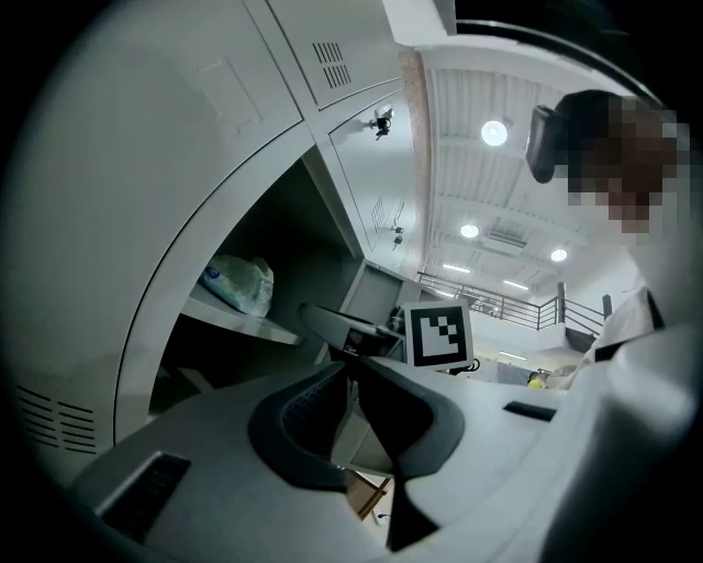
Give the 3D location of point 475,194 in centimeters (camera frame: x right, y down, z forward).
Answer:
(301.6, -213.8, 330.1)

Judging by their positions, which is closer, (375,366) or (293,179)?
(375,366)

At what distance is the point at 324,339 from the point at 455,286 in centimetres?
556.6

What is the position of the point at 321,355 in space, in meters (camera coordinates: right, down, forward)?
(-0.062, 0.146, 0.300)

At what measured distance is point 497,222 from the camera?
3.396 meters

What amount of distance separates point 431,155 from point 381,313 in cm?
413.0

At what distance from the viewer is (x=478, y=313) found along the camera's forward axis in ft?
13.374

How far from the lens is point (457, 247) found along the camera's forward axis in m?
4.485

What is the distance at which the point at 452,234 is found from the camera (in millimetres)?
4434

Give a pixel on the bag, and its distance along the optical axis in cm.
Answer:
(240, 285), 25.5 cm

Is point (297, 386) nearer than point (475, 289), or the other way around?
point (297, 386)

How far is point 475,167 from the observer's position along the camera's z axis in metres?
2.784

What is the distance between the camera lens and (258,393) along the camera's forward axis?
0.057 meters

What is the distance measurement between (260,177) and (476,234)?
5092 mm

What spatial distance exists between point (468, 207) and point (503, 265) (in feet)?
7.129

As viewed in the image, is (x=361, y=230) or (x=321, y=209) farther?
(x=361, y=230)

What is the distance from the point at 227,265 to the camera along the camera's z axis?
0.265 meters

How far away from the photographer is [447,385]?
0.203ft
